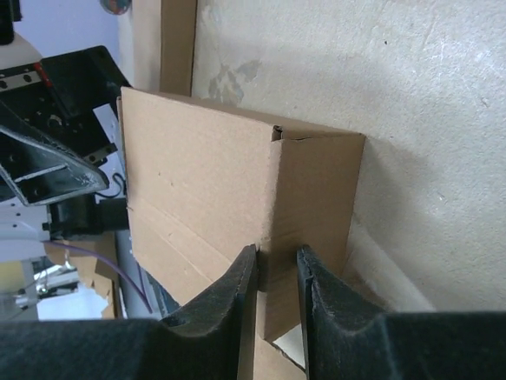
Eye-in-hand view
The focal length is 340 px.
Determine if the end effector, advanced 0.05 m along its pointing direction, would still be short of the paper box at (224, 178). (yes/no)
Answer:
No
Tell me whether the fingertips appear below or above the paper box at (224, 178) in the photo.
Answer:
Below
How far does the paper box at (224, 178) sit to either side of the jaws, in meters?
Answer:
Left: 0.026 m
